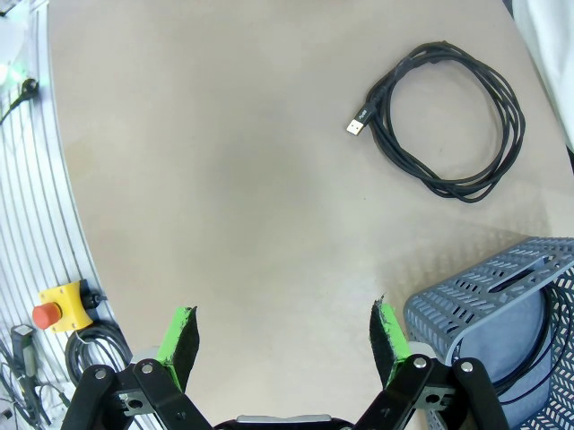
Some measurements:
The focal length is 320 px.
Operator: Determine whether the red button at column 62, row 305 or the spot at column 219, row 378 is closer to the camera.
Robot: The spot at column 219, row 378 is closer.
